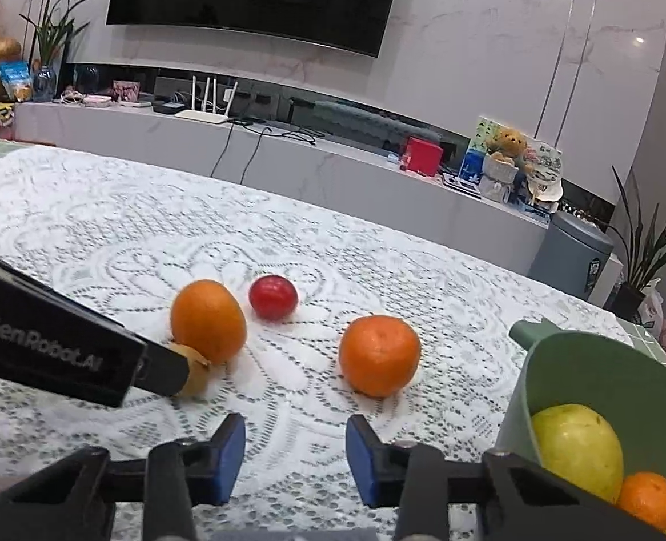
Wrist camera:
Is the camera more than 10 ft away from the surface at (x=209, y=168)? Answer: no
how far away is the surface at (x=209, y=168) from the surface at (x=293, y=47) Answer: 2.0 ft
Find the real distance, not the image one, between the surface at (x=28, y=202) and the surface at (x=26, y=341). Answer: 1.3 ft
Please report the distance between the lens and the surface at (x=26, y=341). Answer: 0.2 ft
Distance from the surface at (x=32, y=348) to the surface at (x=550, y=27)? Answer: 6.4 ft
